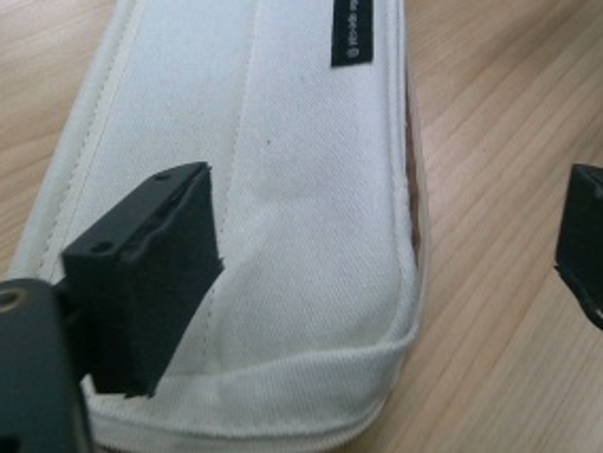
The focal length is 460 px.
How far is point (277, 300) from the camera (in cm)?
11.7
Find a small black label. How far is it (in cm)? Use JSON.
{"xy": [353, 1], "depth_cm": 18.3}
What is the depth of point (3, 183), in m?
0.16
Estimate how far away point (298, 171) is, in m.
0.15
